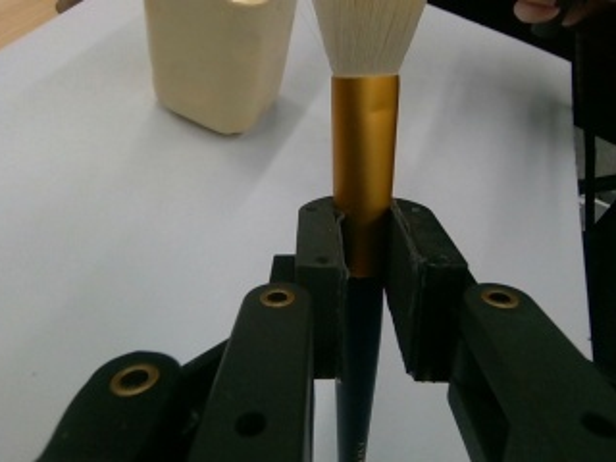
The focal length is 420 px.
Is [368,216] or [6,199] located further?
[6,199]

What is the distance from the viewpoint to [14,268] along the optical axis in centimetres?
24.3

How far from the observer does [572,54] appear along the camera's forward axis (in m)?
0.525

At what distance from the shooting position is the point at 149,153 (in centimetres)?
30.7

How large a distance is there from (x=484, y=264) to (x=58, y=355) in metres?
0.282

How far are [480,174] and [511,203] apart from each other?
0.036 metres

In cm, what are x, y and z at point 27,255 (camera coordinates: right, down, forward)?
(-16.5, 1.4, 24.8)

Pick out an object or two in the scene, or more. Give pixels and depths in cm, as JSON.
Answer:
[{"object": "cream square cup", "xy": [220, 58], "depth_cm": 27.0}, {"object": "brush", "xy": [364, 135], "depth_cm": 8.4}]

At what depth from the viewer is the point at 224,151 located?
0.322 m

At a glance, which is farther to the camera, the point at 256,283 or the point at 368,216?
the point at 256,283

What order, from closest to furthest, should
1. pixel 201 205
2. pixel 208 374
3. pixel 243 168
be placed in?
pixel 208 374, pixel 201 205, pixel 243 168

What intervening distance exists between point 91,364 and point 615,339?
360mm

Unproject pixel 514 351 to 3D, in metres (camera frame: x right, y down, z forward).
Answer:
(0.028, 0.016, 0.056)

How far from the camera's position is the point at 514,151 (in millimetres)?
394

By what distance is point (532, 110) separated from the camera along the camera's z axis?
437 millimetres

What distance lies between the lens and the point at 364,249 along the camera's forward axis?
0.091 metres

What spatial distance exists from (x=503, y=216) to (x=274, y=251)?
0.197m

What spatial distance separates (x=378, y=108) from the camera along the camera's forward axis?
0.272 feet
